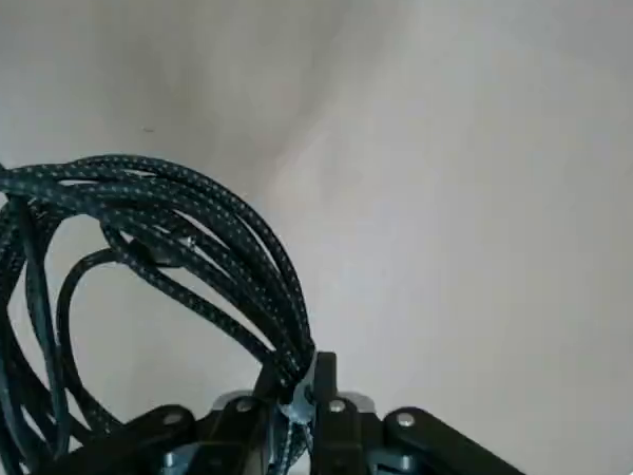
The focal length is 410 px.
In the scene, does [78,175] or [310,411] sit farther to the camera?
[78,175]

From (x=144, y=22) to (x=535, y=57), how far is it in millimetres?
312

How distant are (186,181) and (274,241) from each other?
4.0 centimetres

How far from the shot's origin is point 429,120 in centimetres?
34.3

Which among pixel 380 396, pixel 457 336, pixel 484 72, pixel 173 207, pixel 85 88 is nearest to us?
pixel 173 207

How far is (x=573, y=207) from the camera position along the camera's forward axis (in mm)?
358

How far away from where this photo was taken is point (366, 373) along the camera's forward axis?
1.478ft

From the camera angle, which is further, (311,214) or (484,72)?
(311,214)

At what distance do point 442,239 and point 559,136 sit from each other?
0.129m

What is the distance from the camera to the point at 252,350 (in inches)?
6.38

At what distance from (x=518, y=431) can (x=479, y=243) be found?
0.794ft

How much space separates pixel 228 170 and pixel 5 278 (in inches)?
8.98

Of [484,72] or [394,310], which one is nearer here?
[484,72]

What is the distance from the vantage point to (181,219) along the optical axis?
15.4 cm

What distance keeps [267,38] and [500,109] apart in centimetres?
19.8

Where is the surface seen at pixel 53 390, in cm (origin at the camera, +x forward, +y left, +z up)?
(16.7, 10.8, -6.2)

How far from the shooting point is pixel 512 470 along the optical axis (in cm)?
8.3

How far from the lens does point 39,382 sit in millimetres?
175

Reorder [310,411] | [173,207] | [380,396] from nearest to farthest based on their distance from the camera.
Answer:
[310,411]
[173,207]
[380,396]

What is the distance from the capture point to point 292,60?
0.332m

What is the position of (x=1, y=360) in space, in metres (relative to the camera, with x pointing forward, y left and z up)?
(0.163, 0.125, -0.049)

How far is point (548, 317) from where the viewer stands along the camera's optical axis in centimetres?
40.1

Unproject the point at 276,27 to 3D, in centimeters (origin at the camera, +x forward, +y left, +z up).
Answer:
(32.4, 3.1, 16.5)
